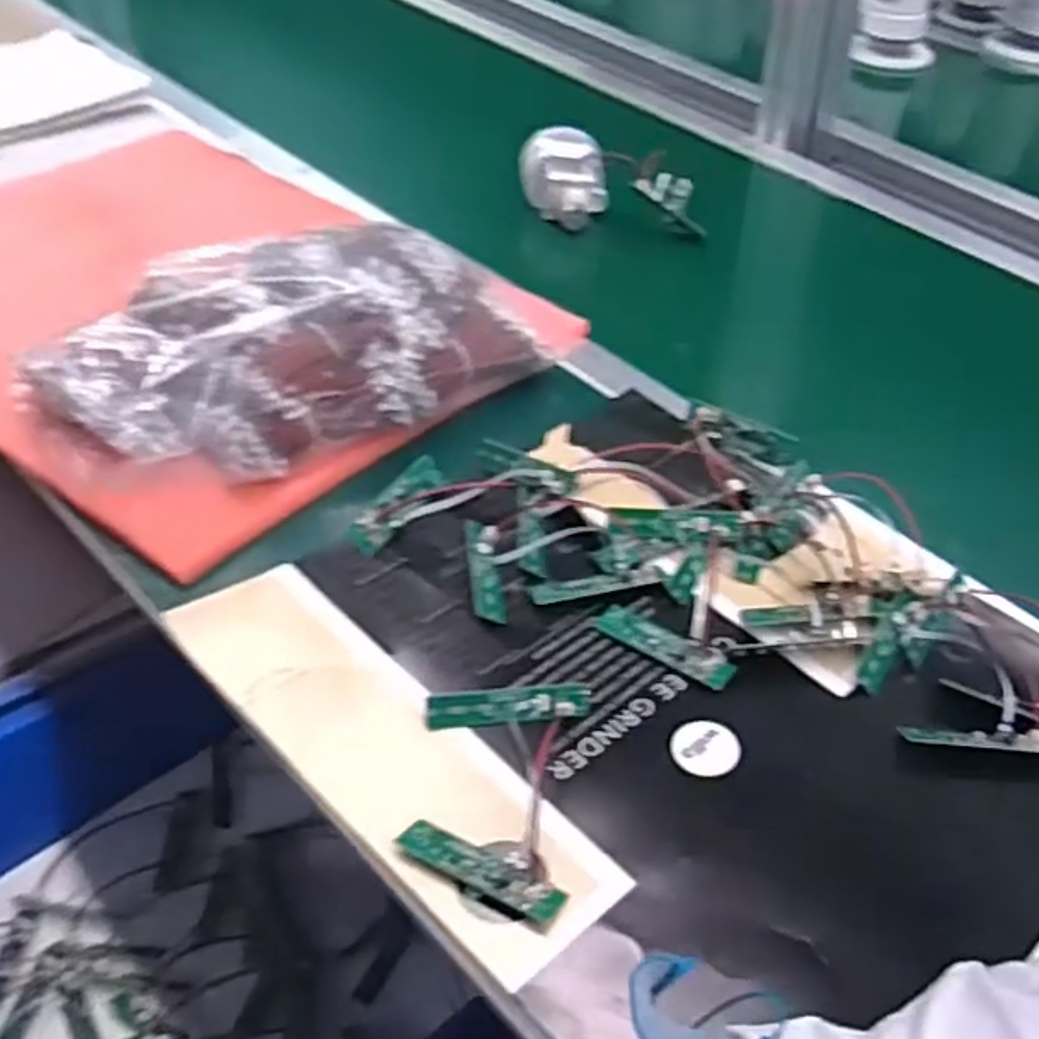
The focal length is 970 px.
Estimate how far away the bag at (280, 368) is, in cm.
63.5
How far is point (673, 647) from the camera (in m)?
0.540
